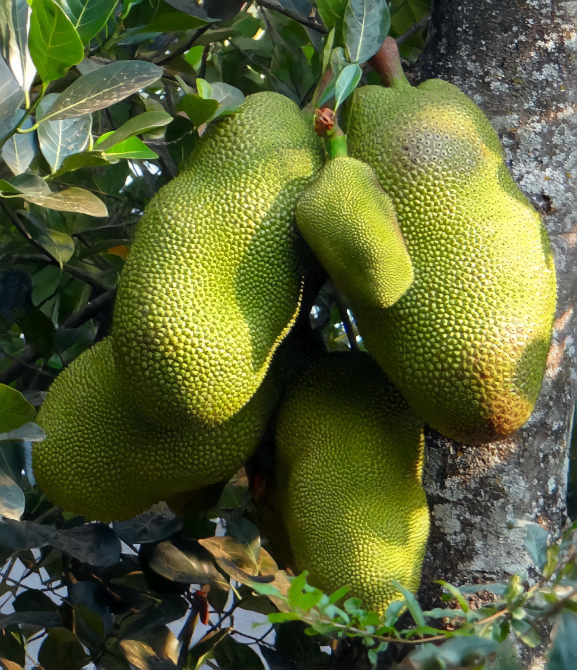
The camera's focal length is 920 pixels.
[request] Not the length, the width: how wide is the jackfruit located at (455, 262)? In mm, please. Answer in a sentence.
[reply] The breadth of the jackfruit located at (455, 262) is about 225mm.
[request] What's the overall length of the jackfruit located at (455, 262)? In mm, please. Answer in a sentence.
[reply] Measured end to end, the jackfruit located at (455, 262) is approximately 403mm.
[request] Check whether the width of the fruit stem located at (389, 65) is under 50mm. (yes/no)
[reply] yes
